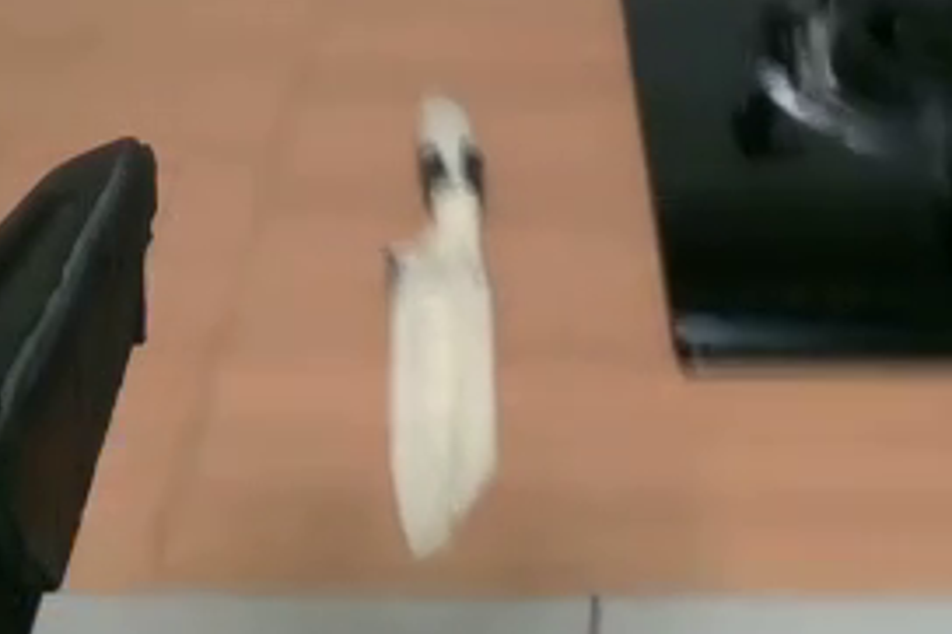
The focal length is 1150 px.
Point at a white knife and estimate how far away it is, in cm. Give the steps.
Pixel: (442, 309)
Endpoints: (393, 327), (491, 327)
Span in the image = 491 - 393 = 98 px
Actual span ≈ 3.7 cm
Depth = focal length × actual span / span in the image = 1150 × 3.7 / 98 = 43.4 cm
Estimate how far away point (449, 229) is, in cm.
47.8
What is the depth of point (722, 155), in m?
0.53
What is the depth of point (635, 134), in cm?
54.7
